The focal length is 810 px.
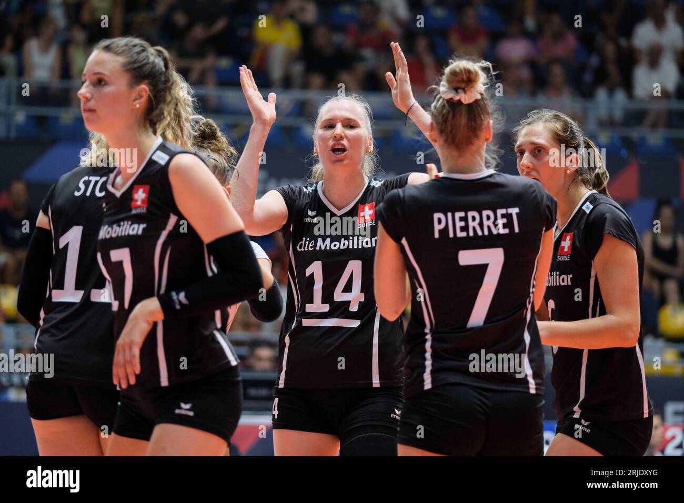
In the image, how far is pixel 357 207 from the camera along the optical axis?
13.3 feet

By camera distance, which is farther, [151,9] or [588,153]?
[151,9]

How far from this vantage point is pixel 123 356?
2762 millimetres

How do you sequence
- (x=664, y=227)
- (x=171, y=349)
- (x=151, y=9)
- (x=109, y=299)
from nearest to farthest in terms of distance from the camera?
1. (x=171, y=349)
2. (x=109, y=299)
3. (x=664, y=227)
4. (x=151, y=9)

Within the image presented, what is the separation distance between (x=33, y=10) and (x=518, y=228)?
10653 millimetres

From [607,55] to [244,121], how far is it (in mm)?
6025

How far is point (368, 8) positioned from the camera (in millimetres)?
12516

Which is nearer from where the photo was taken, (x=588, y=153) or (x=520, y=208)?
(x=520, y=208)

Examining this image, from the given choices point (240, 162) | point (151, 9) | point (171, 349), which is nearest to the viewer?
point (171, 349)

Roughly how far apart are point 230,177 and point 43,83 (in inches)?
236

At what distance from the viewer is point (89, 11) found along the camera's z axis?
37.5 ft

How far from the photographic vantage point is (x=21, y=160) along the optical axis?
9570 millimetres

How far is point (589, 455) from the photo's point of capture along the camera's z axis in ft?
11.5

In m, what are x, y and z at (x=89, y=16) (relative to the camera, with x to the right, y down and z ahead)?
(-3.55, -3.30, 11.37)

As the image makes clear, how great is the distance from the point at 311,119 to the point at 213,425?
23.6ft

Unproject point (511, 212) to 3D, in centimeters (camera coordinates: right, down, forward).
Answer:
(59, -14, 283)

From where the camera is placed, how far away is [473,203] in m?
2.81

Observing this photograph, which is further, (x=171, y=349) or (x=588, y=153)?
(x=588, y=153)

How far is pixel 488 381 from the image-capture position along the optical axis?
278 cm

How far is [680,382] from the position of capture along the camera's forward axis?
771 centimetres

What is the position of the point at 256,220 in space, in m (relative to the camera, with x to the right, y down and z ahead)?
(-0.42, -0.15, 4.00)

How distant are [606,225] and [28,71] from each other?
8958 millimetres
